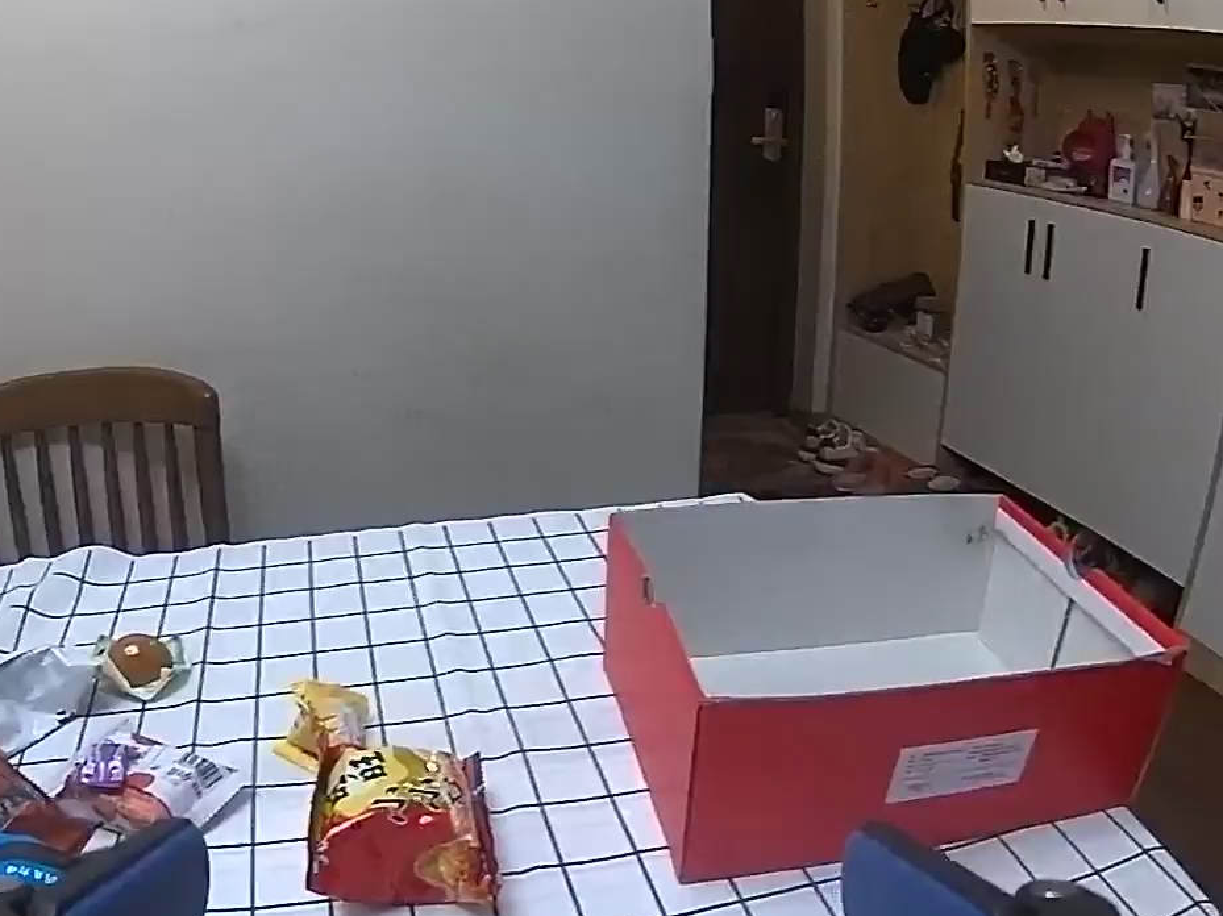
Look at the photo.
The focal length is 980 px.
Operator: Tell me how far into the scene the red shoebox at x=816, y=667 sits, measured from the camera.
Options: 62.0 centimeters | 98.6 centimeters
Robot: 62.0 centimeters
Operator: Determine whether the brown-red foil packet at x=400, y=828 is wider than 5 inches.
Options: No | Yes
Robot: No
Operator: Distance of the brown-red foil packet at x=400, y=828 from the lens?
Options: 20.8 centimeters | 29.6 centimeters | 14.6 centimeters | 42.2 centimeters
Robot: 42.2 centimeters
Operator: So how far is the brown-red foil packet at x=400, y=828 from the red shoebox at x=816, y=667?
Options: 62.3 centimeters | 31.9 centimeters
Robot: 31.9 centimeters
